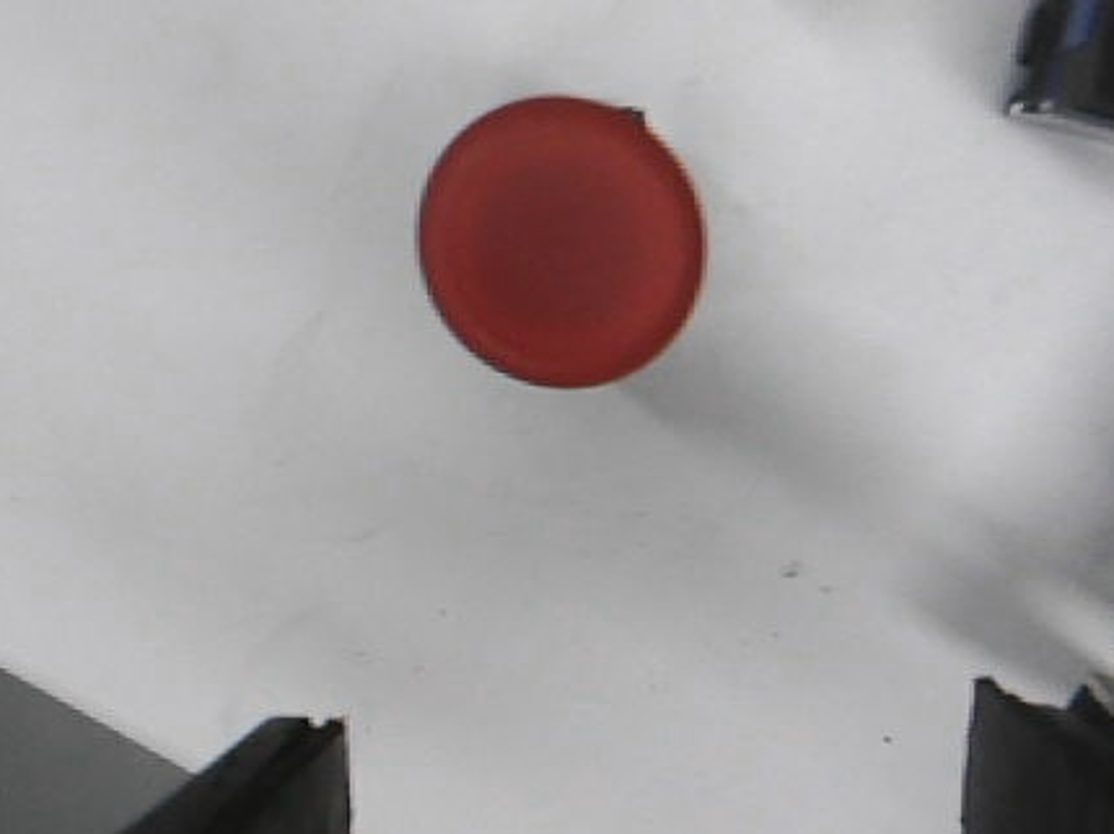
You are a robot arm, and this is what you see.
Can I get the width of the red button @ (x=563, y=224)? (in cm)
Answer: About 3.7 centimetres.
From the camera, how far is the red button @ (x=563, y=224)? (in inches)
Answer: About 6.5 inches.
